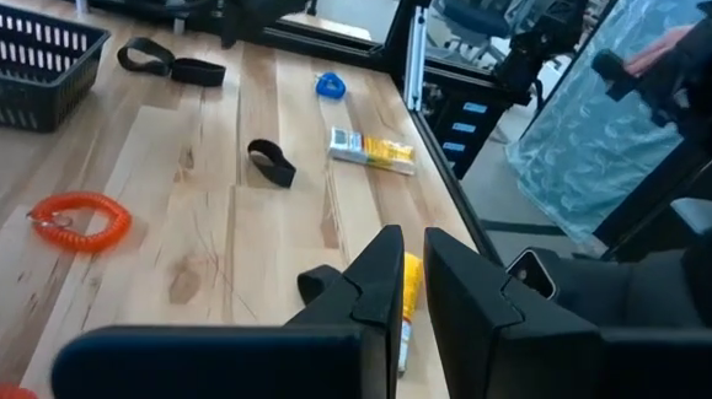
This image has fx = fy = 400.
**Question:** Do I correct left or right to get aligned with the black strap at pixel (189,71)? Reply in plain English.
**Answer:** To line up with the black strap at pixel (189,71), the gripper must shift left.

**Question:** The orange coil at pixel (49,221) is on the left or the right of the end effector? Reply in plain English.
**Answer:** With the gripper as reference, the orange coil at pixel (49,221) sits to the left.

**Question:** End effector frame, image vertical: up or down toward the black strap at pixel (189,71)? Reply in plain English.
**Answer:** Seen from the hand camera, aiming at the black strap at pixel (189,71) calls for a shift up.

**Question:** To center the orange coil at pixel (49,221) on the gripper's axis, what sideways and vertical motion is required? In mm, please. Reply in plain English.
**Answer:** In the end effector's frame, pointing the fingers straight at the orange coil at pixel (49,221) calls for a shift of 222 millimeters to the left and 56 millimeters down.

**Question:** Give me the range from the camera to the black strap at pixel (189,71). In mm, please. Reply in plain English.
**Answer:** The black strap at pixel (189,71) lies at roughly 430 millimeters from the camera.

